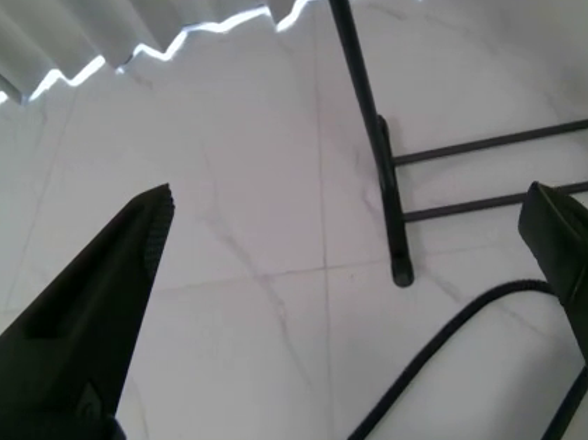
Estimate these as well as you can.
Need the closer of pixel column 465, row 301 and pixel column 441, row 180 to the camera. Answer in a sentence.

Depth-wise, of pixel column 465, row 301 and pixel column 441, row 180, the nearer is pixel column 465, row 301.

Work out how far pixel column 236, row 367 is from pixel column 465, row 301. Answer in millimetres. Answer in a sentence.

The estimated distance from pixel column 465, row 301 to pixel column 236, row 367 is 440 millimeters.

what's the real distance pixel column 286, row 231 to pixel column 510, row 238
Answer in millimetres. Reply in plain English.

Straight-line distance, pixel column 286, row 231 to pixel column 510, row 238: 443 millimeters.

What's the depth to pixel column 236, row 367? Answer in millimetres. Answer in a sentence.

Pixel column 236, row 367 has a depth from the camera of 878 millimeters.

